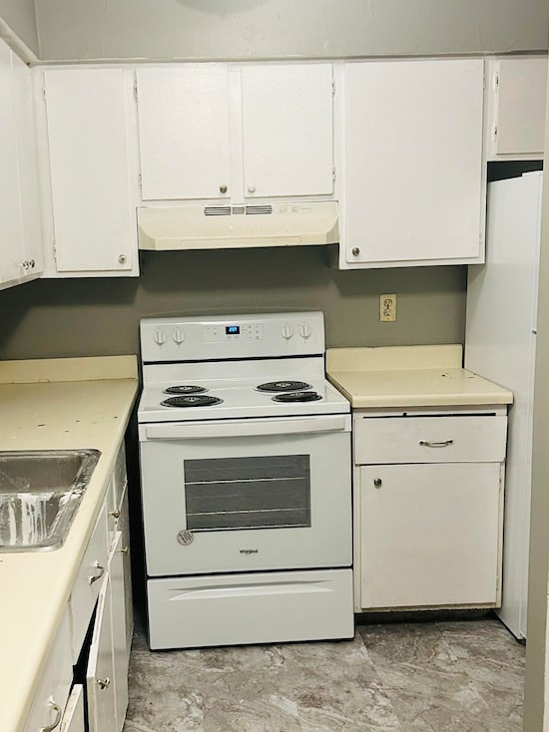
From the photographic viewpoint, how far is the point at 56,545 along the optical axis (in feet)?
4.84

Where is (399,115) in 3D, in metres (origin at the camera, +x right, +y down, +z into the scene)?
(0.48, -0.97, 2.84)

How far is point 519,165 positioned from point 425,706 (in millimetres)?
2144

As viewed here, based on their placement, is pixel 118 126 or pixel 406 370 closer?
pixel 118 126

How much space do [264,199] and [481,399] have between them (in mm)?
1126

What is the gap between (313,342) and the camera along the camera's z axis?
318 centimetres

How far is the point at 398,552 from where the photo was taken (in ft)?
9.39

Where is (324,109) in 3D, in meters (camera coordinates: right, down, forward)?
(0.19, -0.99, 2.83)

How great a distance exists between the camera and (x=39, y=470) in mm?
2080

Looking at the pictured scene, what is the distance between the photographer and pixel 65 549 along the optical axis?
1.46 m

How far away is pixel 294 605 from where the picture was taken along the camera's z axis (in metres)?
2.79

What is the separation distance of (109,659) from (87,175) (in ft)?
5.75

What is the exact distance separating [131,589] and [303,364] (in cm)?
114

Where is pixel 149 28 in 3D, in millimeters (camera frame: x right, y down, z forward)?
(-474, -1278, 2773)

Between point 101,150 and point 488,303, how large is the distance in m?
1.64

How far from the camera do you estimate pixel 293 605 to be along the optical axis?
2791mm

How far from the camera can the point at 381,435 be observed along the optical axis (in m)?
2.80

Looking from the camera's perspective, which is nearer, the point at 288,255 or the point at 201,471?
the point at 201,471

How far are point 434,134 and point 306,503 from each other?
1498mm

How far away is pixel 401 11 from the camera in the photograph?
284 cm
